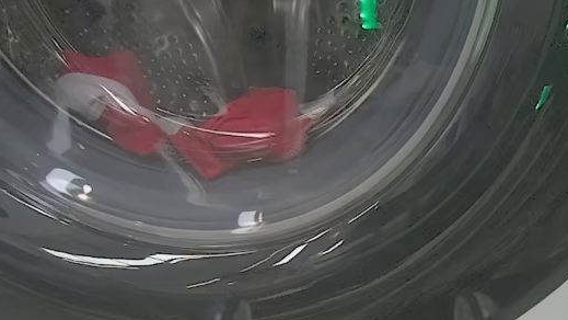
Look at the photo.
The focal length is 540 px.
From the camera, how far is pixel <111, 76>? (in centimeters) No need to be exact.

About 39 centimetres.

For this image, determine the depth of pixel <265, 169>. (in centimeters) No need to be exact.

About 38 centimetres.

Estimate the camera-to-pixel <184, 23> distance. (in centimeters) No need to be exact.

About 38 centimetres.

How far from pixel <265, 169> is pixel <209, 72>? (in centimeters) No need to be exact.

About 8 centimetres.

